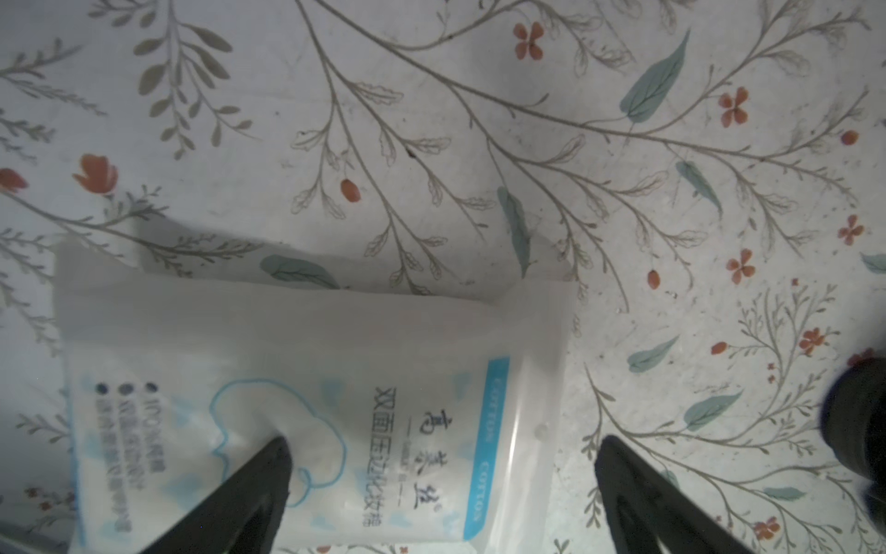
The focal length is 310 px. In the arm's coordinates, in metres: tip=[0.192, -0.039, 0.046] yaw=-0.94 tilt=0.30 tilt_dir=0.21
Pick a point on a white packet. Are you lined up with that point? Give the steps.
White packet: pixel (407, 391)
Going straight down, the gripper lands at: (439, 450)
Gap right in the image: about -0.009 m
Gap up in the image: about 0.020 m
Image right, in the arm's axes = (cos(yaw), sin(yaw)) = (cos(-0.94), sin(-0.94)) = (0.590, -0.808)
Image up, in the arm's axes = (-sin(yaw), cos(yaw)) = (0.808, 0.590)
Move = gap right * image right + gap up * image up = -0.009 * (0.590, -0.808) + 0.020 * (0.808, 0.590) = (0.011, 0.019) m
Goal = tip + move = (0.192, -0.039) + (0.011, 0.019) = (0.203, -0.020) m
Distance to move = sqrt(0.011^2 + 0.019^2) = 0.022 m
Lined up (within 0.02 m)? 0.022 >= 0.02, so no
